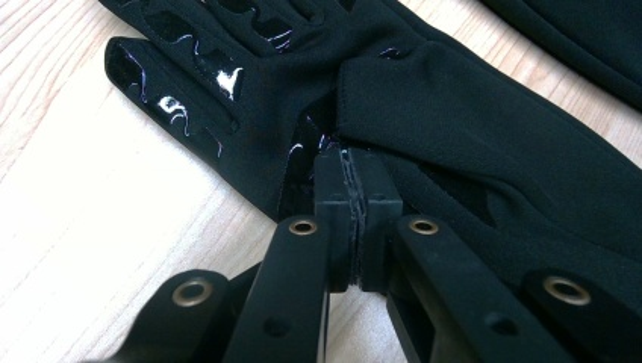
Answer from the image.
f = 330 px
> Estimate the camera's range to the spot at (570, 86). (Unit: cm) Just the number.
15
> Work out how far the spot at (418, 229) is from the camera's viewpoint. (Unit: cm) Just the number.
8
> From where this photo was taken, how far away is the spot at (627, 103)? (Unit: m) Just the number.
0.15
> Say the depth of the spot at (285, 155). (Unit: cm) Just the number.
10
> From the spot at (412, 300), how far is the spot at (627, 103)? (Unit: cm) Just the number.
15
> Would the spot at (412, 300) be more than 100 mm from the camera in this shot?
No
